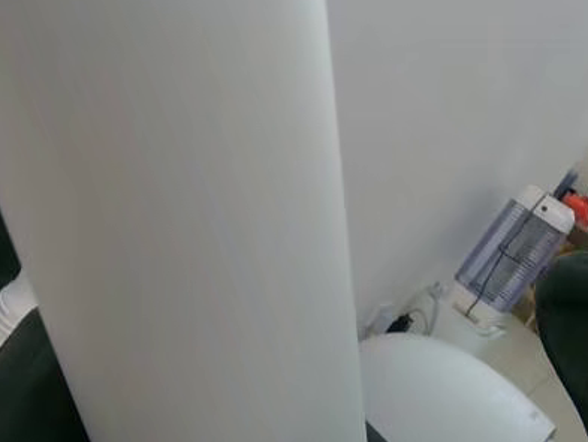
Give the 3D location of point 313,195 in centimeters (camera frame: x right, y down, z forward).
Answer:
(0.2, -0.2, 5.3)

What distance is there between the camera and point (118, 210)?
0.047m

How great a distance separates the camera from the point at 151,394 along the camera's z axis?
0.056m

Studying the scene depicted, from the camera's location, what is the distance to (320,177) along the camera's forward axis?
53 millimetres

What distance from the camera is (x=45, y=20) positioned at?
0.137 feet

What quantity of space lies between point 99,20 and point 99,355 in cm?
3.0

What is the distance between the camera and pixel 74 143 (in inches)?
1.77

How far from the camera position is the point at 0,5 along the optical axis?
42mm

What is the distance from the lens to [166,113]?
4.4 centimetres

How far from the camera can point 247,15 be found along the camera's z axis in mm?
44

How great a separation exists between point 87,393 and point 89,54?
0.033m

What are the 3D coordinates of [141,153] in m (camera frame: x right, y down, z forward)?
(-0.011, -0.005, 0.045)

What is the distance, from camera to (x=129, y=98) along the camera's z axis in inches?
1.71

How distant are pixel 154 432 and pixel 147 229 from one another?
0.071 ft

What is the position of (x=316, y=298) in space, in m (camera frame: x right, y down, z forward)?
(0.002, 0.007, 0.056)

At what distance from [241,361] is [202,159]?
0.019 m
